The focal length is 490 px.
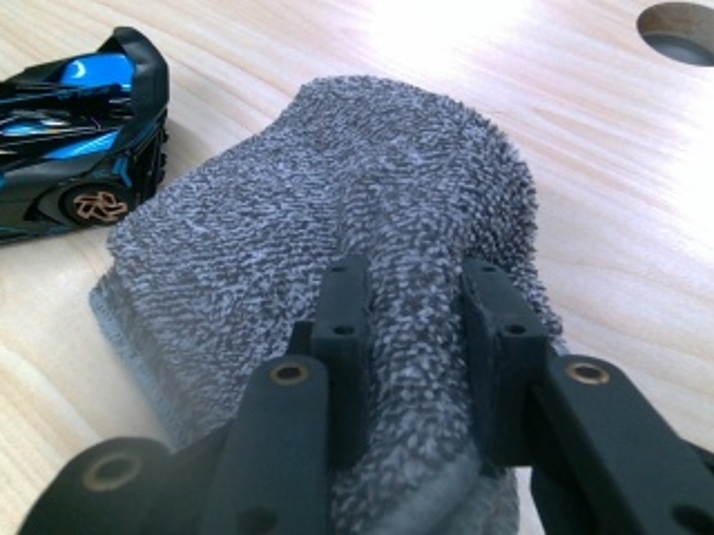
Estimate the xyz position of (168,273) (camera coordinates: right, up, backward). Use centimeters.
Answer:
(-4.5, -0.1, -11.8)

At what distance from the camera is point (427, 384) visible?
0.076m

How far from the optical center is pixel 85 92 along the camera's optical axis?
17.5 cm

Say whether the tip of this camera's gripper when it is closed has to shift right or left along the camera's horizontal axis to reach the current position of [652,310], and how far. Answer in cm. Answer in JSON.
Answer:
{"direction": "right", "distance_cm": 8.4}

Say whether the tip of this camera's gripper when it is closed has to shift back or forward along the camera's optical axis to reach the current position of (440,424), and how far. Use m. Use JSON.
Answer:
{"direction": "back", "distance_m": 0.040}

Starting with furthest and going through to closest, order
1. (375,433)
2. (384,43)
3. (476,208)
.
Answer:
(384,43), (476,208), (375,433)

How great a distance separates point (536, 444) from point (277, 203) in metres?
0.082

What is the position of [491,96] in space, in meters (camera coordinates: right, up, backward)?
(0.058, 0.074, -0.207)

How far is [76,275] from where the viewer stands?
0.554 feet

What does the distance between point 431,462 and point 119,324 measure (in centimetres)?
10.6

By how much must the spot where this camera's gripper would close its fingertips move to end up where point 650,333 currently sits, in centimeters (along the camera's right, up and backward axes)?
(8.1, -1.4, -3.8)

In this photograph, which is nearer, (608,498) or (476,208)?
(608,498)

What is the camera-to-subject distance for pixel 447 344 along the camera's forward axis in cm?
8.2

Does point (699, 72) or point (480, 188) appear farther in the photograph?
point (699, 72)

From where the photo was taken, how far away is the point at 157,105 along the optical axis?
0.175m

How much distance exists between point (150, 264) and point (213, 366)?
40mm

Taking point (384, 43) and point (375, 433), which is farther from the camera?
point (384, 43)

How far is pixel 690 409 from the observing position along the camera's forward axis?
0.138 meters

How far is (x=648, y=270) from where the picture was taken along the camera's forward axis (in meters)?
0.161

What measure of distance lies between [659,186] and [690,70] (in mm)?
75

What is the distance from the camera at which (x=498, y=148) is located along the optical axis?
0.409 ft

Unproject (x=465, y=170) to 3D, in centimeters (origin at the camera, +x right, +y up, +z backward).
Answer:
(2.5, 2.2, -11.1)

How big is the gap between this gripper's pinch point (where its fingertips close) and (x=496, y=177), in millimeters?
36

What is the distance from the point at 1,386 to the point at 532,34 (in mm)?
255

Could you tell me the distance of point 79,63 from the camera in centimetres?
18.2

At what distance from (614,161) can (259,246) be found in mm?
148

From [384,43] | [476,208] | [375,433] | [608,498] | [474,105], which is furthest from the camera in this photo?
[384,43]
